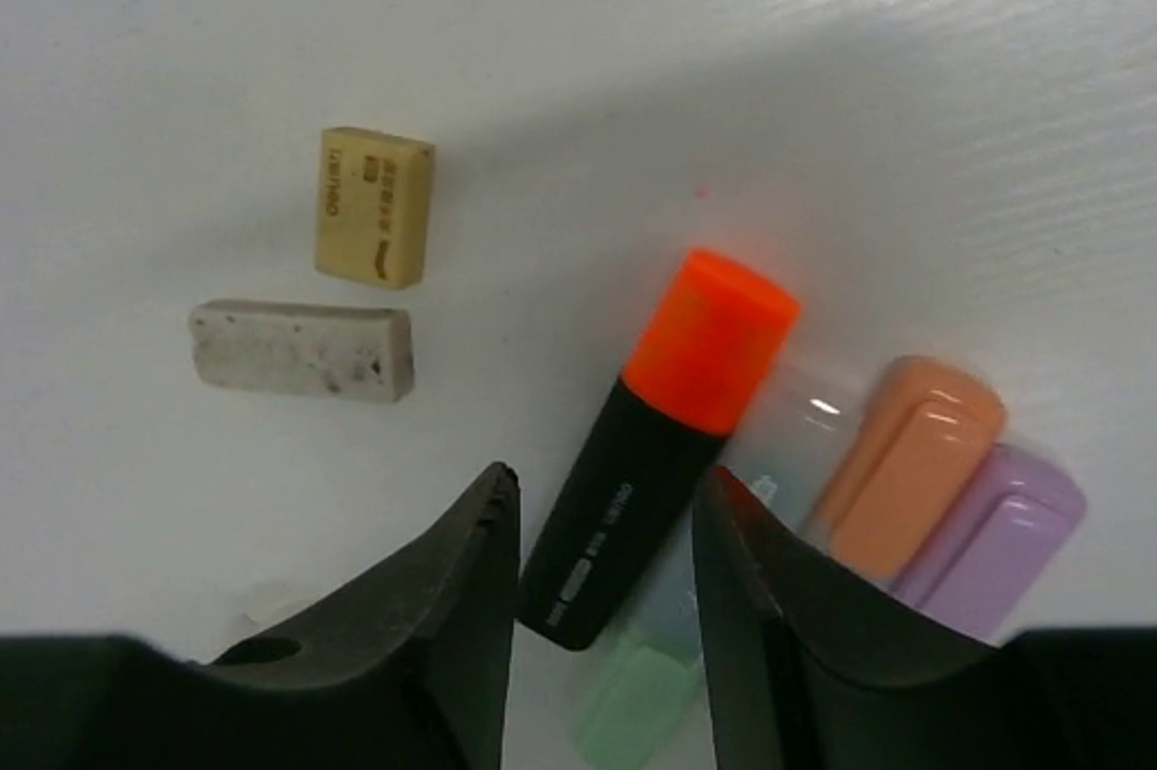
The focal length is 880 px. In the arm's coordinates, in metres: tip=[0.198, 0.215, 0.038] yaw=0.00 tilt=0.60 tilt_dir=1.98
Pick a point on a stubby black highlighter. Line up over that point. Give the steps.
Stubby black highlighter: at (675, 407)
Going straight down, the gripper lands at: (652, 412)
Offset right in the picture ≈ 0.005 m
Offset up in the picture ≈ 0.001 m
Picture right, in the arm's axes = (cos(yaw), sin(yaw)) = (cos(0.00), sin(0.00)) = (1.000, 0.000)
Picture up, in the arm's axes = (-sin(yaw), cos(yaw)) = (0.000, 1.000)
Move = offset right × picture right + offset up × picture up = 0.005 × (1.000, 0.000) + 0.001 × (0.000, 1.000) = (0.005, 0.001) m
New position = tip + move = (0.198, 0.215) + (0.005, 0.001) = (0.203, 0.216) m
Distance to move = √(0.005² + 0.001²) = 0.005 m
Lined up to begin with (within 0.02 m)? 0.005 < 0.02, so yes
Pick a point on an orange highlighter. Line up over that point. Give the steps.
Orange highlighter: at (932, 420)
Going straight down, the gripper lands at: (652, 412)
Offset right in the picture ≈ 0.055 m
Offset up in the picture ≈ 0.001 m
Picture right, in the arm's axes = (cos(yaw), sin(yaw)) = (cos(0.00), sin(0.00)) = (1.000, 0.000)
Picture up, in the arm's axes = (-sin(yaw), cos(yaw)) = (0.000, 1.000)
Move = offset right × picture right + offset up × picture up = 0.055 × (1.000, 0.000) + 0.001 × (0.000, 1.000) = (0.055, 0.001) m
New position = tip + move = (0.198, 0.215) + (0.055, 0.001) = (0.253, 0.216) m
Distance to move = √(0.055² + 0.001²) = 0.055 m
Lined up to begin with (within 0.02 m)? 0.055 ≥ 0.02, so no
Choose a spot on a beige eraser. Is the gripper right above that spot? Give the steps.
Beige eraser: at (376, 175)
Going straight down, the gripper lands at: (652, 412)
Offset right in the picture ≈ -0.059 m
Offset up in the picture ≈ 0.047 m
Picture right, in the arm's axes = (cos(yaw), sin(yaw)) = (cos(0.00), sin(0.00)) = (1.000, 0.000)
Picture up, in the arm's axes = (-sin(yaw), cos(yaw)) = (0.000, 1.000)
Move = offset right × picture right + offset up × picture up = -0.059 × (1.000, 0.000) + 0.047 × (0.000, 1.000) = (-0.059, 0.047) m
New position = tip + move = (0.198, 0.215) + (-0.059, 0.047) = (0.139, 0.262) m
Distance to move = √((-0.059)² + 0.047²) = 0.075 m
Lined up (within 0.02 m)? 0.075 ≥ 0.02, so no
